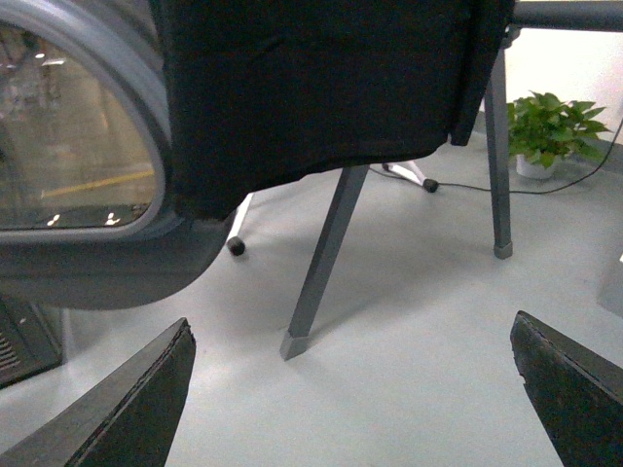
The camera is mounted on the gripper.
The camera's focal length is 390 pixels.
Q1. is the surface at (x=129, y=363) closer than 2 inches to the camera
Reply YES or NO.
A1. NO.

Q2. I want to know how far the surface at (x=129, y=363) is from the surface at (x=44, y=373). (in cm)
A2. Just about 92.6 centimetres.

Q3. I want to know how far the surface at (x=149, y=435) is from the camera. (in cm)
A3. 7.8 centimetres.

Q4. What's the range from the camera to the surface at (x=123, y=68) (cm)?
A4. The surface at (x=123, y=68) sits about 28.1 centimetres away.

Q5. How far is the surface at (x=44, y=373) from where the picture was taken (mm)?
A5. About 800 millimetres from the camera.

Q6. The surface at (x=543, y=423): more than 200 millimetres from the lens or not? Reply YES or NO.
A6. NO.

